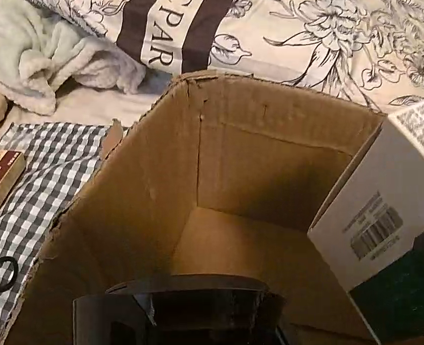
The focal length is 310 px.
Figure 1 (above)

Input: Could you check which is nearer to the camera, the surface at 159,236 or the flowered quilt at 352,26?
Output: the surface at 159,236
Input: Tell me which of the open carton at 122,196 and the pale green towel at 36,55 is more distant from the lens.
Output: the pale green towel
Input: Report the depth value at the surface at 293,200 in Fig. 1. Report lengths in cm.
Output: about 28.2 centimeters
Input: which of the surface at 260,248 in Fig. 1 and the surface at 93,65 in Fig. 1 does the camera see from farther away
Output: the surface at 93,65 in Fig. 1
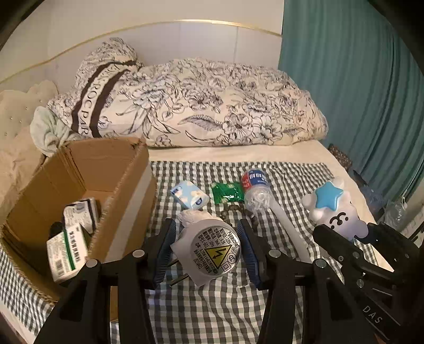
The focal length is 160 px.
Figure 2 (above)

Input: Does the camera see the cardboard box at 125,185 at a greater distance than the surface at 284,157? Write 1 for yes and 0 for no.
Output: 0
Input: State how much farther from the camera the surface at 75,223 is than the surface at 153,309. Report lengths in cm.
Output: about 5.3 centimeters
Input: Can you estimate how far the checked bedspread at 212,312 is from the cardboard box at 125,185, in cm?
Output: about 22.7 centimeters
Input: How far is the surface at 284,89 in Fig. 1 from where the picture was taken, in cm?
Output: about 22.3 centimeters
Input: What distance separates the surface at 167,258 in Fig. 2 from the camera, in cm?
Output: about 9.0 centimeters
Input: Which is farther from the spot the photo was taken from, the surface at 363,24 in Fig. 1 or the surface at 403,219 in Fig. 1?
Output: the surface at 363,24 in Fig. 1
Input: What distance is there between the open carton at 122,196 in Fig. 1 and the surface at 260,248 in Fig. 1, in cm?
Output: about 16.6 centimeters
